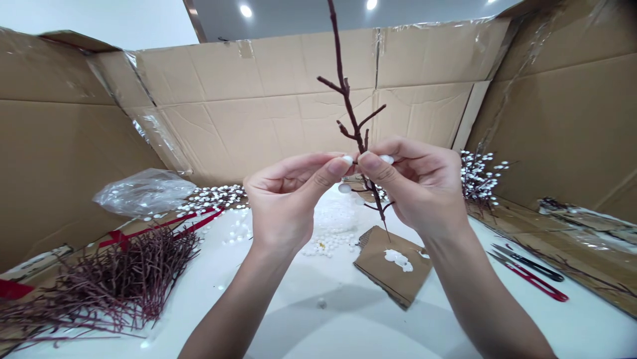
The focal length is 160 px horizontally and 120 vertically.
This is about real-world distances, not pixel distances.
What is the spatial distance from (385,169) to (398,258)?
0.316m

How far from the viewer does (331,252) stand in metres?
0.352

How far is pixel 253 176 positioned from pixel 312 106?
516 mm

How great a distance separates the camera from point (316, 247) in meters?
0.363

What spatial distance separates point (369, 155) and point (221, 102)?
2.069ft

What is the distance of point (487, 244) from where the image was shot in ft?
1.135

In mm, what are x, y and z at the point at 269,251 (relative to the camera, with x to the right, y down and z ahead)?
(-39, 71, 115)

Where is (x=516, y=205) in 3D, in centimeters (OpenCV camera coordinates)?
(56.3, 10.7, 47.0)

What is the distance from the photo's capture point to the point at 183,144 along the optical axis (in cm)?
59.5

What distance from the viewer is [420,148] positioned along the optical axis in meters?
0.109

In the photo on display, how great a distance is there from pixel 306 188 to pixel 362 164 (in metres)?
0.043

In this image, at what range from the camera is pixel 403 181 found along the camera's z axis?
0.103 m

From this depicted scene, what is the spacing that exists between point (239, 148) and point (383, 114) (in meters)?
0.556

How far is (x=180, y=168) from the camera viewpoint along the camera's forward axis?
63.2 cm

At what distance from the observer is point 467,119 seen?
565mm

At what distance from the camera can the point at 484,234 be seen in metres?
0.371

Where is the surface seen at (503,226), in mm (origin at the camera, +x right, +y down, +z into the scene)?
(441, 158, 393)
